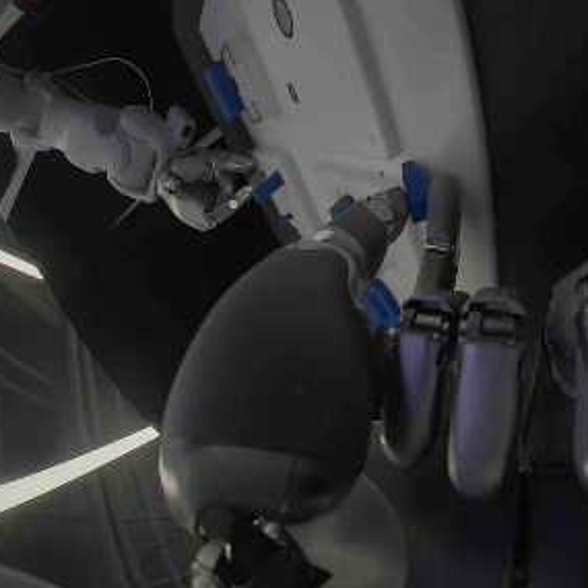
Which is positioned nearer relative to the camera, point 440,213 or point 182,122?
point 440,213

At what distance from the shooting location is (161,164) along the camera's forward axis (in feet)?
1.217

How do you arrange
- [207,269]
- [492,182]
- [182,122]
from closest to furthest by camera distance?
[492,182]
[182,122]
[207,269]

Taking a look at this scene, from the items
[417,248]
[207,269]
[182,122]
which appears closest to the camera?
[417,248]

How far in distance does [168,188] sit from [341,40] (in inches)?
12.97

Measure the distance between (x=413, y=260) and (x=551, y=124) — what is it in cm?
11.4

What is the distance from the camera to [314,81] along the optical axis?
0.488 feet

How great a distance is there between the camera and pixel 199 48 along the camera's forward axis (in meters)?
0.432

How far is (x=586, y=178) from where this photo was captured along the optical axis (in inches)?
2.12

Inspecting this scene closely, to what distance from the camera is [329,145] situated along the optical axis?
18.1 centimetres

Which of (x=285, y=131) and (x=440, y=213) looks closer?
(x=440, y=213)

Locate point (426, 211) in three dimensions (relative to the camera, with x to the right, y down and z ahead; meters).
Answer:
(0.066, -0.034, 0.128)

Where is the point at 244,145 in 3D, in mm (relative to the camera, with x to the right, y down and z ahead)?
(-97, -210, 480)

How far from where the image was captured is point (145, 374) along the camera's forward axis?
51.02 inches

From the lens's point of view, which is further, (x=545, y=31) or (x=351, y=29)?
(x=351, y=29)

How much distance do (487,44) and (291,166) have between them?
244 millimetres

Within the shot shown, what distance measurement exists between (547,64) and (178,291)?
4.057 feet

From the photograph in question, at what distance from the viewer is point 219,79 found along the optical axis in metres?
0.290

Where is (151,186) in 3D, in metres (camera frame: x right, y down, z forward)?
(-0.212, -0.117, 0.379)

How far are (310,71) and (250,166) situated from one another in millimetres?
253

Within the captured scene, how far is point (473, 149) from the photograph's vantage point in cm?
8.9

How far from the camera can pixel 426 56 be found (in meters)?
0.083

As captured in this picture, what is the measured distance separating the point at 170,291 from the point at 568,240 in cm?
125.6
